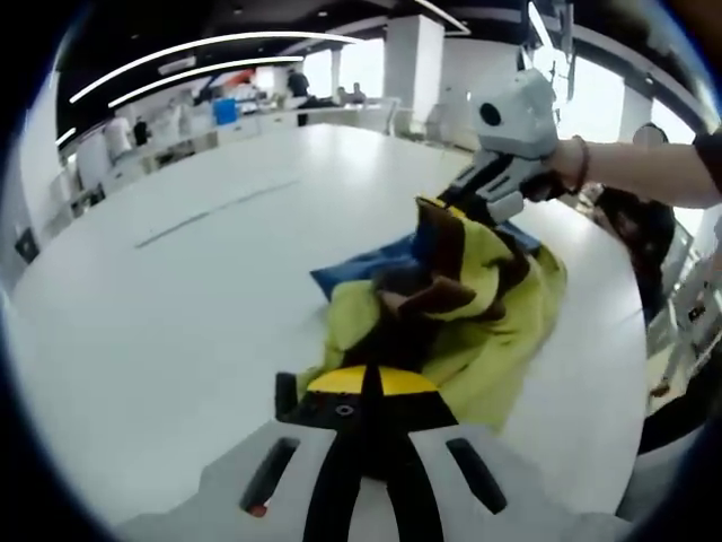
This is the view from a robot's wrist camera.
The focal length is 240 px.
What depth does the camera see the surface at column 284, row 184 at (centimeters)? Digits only. -> 35.4
How far off is the broad white table at column 169, row 281 from whoever took this picture (centimeters)? Digits only. -> 17.6
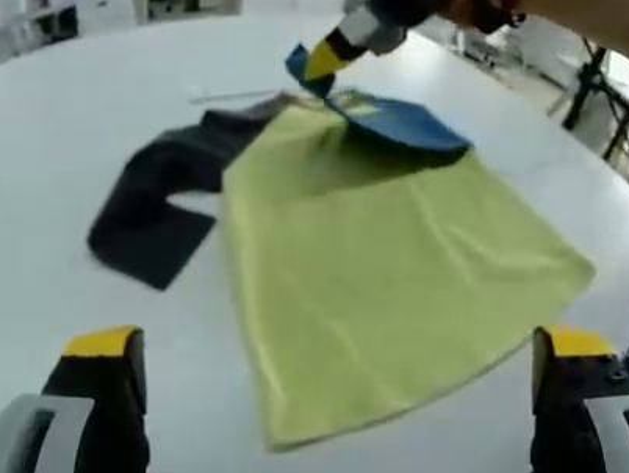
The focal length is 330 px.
What depth does the camera see the surface at column 121, row 309 at (centimeters)? Digits only. -> 22.3
How far off is the black sleeve at column 161, row 199 from whoever took this picture (centimeters)? Digits only. -> 29.9
